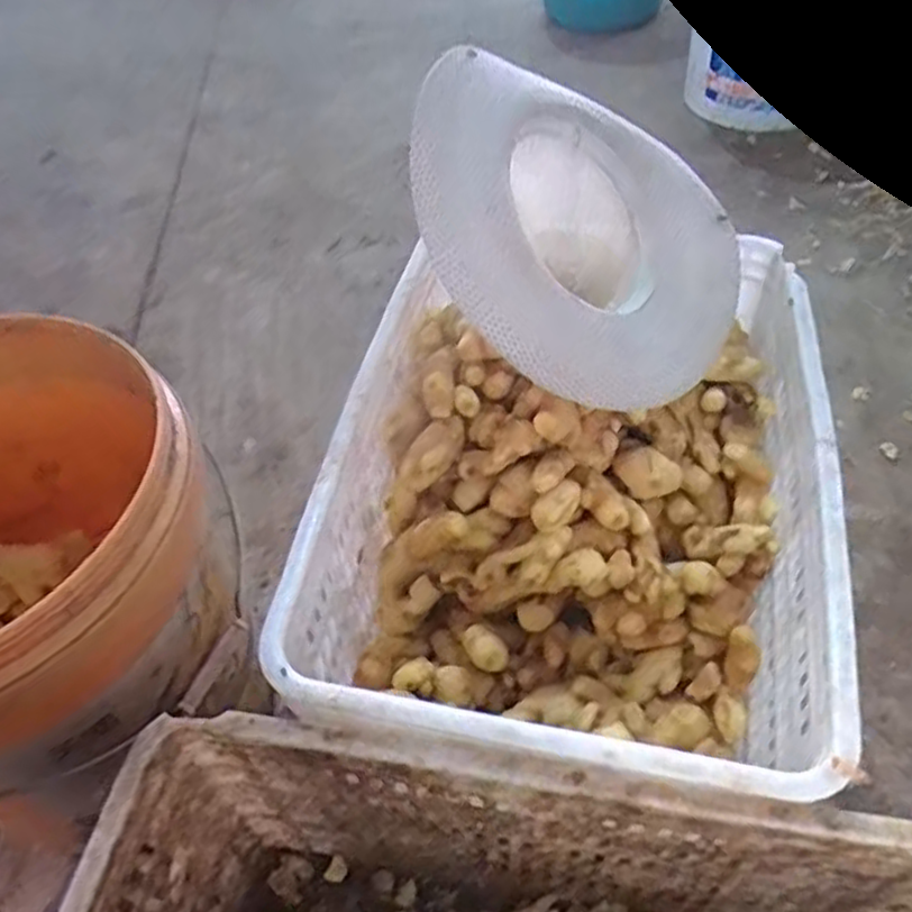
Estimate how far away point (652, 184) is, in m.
0.62
